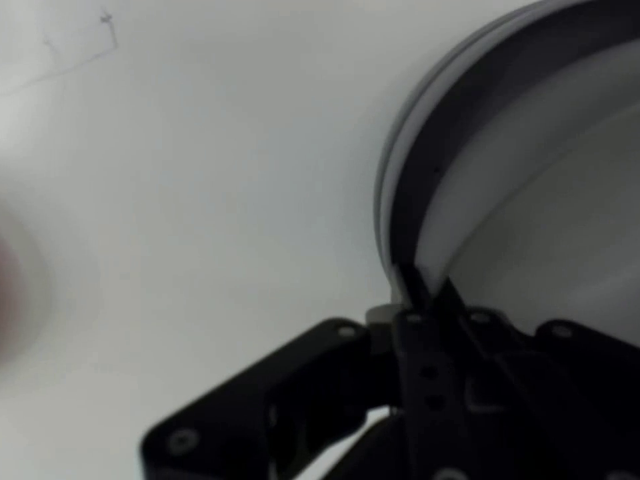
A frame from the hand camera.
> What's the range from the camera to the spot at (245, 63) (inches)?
I'd estimate 10.3 in.
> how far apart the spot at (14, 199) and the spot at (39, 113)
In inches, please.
~2.1 in
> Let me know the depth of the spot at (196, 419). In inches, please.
3.6 in, roughly.
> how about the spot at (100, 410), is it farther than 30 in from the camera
no
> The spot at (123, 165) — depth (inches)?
Looks like 11.0 in.
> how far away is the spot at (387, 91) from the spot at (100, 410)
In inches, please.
About 11.1 in, straight-line.
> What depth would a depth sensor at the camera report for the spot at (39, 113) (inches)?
Somewhere near 10.6 in.
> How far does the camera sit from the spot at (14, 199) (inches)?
The spot at (14, 199) sits about 11.2 in away.
